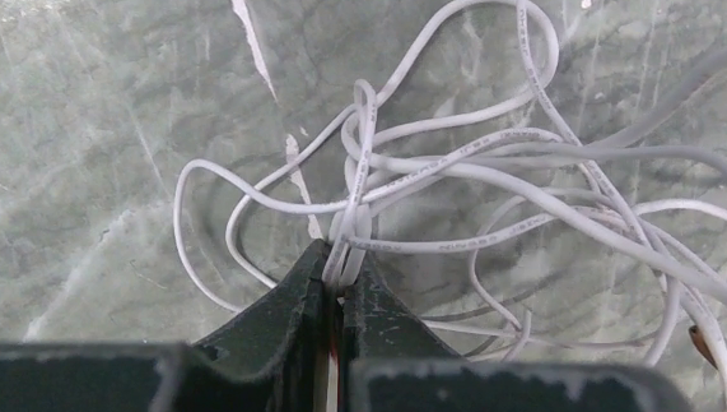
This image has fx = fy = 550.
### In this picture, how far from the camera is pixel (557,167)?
15.0 cm.

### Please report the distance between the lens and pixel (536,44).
14.1 cm.

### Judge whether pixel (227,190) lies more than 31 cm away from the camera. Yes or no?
No.

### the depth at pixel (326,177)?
14.7 cm.

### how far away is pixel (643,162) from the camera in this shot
15.1 cm.

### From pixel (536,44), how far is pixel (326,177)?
6.5 cm.

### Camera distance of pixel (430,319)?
16.1 cm.

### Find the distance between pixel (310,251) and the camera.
13.2 cm.

